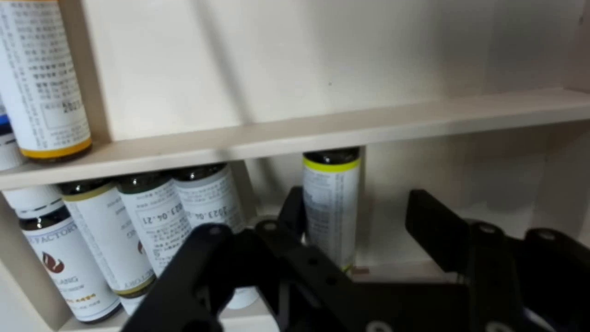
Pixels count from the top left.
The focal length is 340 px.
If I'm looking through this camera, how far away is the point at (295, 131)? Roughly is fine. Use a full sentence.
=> From where the picture was taken, the point at (295, 131) is about 13 centimetres away.
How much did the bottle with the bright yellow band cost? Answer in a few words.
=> Can't tell from the photo.
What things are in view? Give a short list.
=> Labelled bottles, pale shelves, black gripper
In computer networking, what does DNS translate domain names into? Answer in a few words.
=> IP addresses
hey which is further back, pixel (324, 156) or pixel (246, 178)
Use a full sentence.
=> Comparing pixel (324, 156) with pixel (246, 178), the object at greater depth is pixel (246, 178).
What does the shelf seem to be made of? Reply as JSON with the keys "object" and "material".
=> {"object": "shelf", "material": "painted or laminated wood"}
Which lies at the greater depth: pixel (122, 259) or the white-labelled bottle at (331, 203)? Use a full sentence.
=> Of pixel (122, 259) and the white-labelled bottle at (331, 203), the one farther from the camera is pixel (122, 259).
